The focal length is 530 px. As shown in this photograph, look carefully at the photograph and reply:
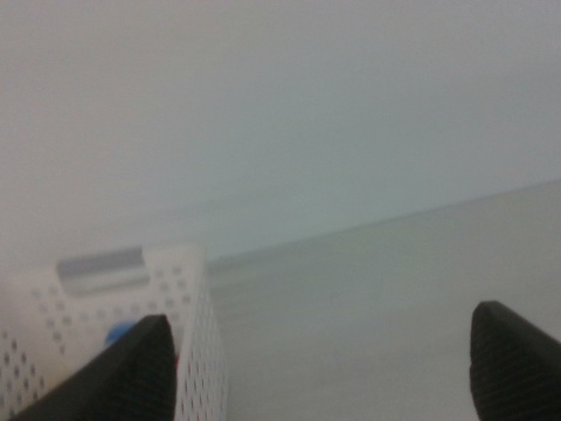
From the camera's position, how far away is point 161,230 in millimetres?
672

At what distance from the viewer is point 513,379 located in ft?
0.315

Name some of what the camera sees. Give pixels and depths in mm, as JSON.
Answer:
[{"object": "dustbin", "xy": [77, 316], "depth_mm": 487}]

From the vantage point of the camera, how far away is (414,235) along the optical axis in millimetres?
653

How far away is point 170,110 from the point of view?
1.946ft

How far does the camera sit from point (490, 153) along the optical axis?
2.170 ft

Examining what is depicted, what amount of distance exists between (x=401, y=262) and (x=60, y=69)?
42.4 centimetres

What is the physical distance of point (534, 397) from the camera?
0.291 feet

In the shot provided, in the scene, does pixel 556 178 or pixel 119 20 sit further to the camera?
pixel 556 178

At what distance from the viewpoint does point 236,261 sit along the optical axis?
68.6 centimetres

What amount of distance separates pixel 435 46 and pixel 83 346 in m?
0.478

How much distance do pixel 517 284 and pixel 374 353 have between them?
0.561ft

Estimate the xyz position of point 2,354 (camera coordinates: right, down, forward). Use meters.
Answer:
(-0.232, 0.121, 0.459)

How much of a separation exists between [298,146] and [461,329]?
0.901ft

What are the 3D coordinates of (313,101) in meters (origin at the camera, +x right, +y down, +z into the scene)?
(0.038, -0.125, 0.603)

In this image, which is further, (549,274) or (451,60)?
(451,60)

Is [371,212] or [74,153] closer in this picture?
[74,153]

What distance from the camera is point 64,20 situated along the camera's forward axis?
0.536m
